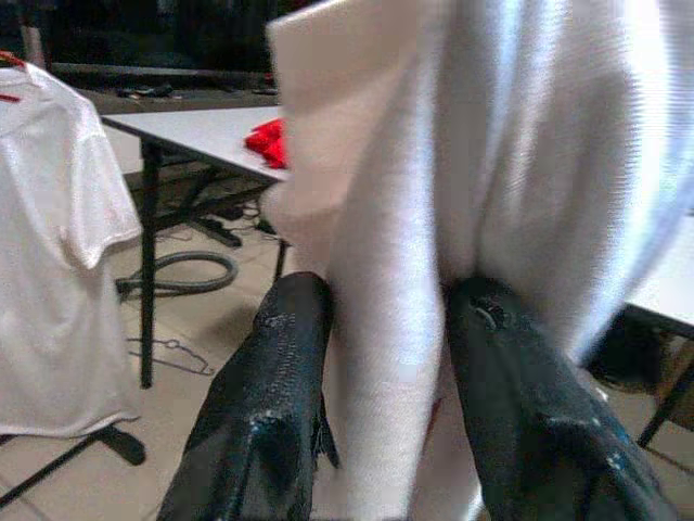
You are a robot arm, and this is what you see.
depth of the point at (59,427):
0.961m.
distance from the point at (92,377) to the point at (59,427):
0.159m.
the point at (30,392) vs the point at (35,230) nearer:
The point at (35,230).
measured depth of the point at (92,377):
0.922m.
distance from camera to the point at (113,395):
0.959m.
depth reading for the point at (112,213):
0.751m.
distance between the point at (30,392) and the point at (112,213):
0.455m.
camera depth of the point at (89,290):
0.829m.
